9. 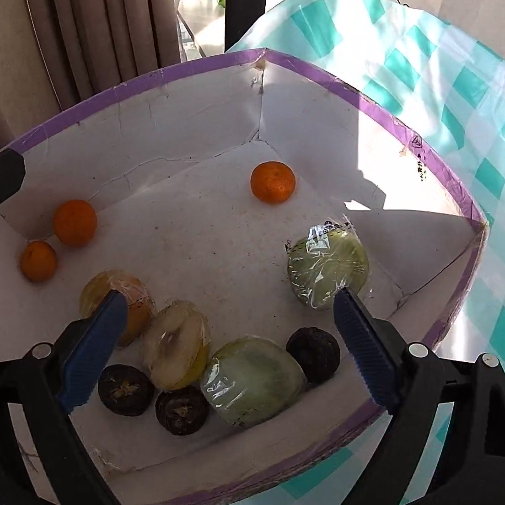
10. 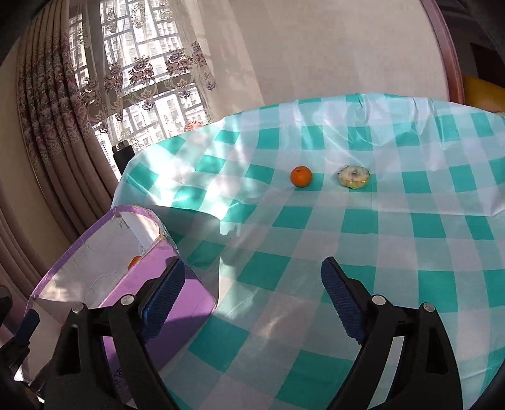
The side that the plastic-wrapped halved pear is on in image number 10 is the right.
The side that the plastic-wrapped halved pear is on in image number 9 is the left.
